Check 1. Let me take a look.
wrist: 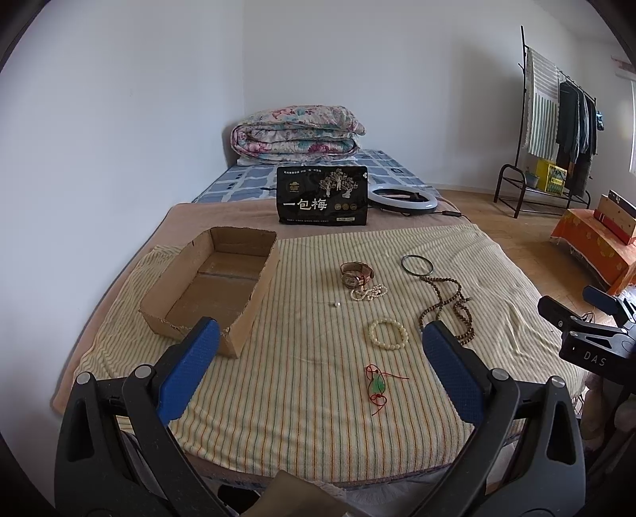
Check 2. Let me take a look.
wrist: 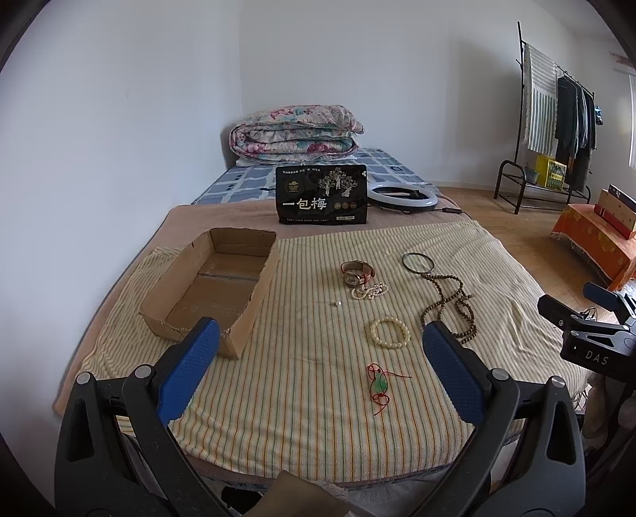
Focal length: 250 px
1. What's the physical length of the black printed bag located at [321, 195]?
Approximately 9.3 inches.
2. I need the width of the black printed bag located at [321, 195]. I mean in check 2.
Approximately 6.0 inches.
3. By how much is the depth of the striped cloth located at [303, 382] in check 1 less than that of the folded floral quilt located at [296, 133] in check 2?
37.1 inches.
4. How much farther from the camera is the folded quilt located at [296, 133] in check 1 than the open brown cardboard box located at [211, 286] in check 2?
31.6 inches.
